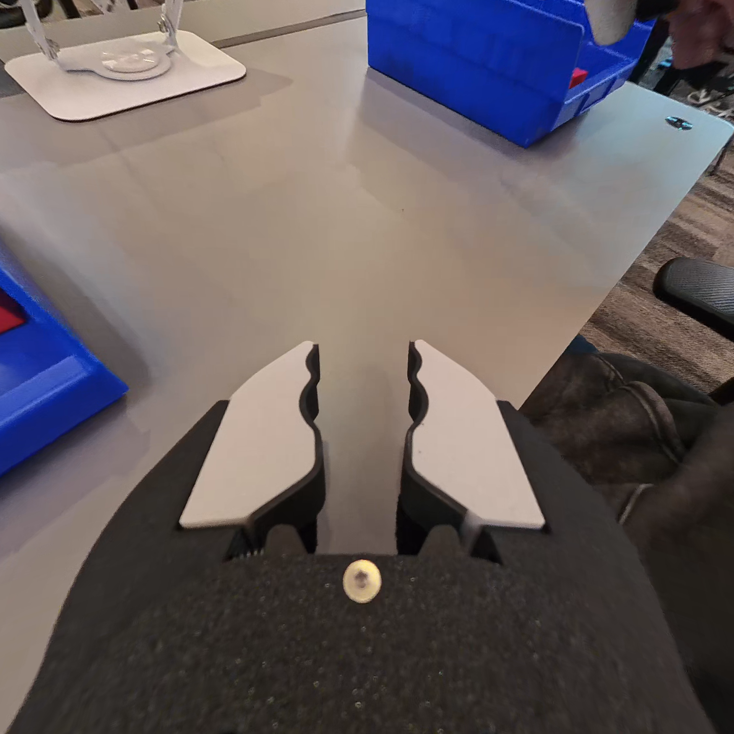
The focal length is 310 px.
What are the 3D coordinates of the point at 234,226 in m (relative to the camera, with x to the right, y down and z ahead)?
(-0.113, -0.119, 0.261)

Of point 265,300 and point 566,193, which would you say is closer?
point 265,300

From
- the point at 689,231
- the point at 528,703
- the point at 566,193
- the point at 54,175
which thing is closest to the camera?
the point at 528,703

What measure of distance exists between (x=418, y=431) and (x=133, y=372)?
0.195m

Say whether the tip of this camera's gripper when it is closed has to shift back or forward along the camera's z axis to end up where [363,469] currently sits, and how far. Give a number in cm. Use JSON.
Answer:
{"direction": "forward", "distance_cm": 3.3}

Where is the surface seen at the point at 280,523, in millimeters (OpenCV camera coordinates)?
(-19, 34, 67)

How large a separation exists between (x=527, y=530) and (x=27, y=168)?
44.8 centimetres

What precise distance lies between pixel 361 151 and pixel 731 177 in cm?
272.0

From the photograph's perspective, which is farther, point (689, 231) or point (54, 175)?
point (689, 231)

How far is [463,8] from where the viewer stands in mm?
316

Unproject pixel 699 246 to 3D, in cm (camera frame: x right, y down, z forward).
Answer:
(157.5, -57.3, 145.8)

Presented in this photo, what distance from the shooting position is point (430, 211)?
29.2cm

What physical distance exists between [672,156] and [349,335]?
48.7 cm

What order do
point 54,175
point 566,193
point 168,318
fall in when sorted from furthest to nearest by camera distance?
point 566,193 → point 54,175 → point 168,318

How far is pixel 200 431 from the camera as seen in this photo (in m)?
0.082

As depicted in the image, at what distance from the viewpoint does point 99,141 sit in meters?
0.301

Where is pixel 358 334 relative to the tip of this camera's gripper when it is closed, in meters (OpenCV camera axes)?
(-0.005, -0.013, 0.076)

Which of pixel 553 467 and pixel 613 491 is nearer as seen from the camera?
pixel 553 467

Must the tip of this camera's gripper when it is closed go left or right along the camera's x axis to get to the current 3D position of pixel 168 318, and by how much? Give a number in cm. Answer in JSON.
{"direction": "left", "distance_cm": 13.6}

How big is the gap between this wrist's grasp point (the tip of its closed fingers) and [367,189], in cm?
22.7

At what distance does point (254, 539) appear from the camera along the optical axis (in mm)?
64

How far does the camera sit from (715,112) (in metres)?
2.182

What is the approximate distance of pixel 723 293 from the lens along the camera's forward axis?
0.981 feet

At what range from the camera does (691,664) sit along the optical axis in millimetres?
162

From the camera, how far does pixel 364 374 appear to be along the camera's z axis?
0.205 metres

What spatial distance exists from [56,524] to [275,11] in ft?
2.480

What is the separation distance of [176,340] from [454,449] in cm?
20.0
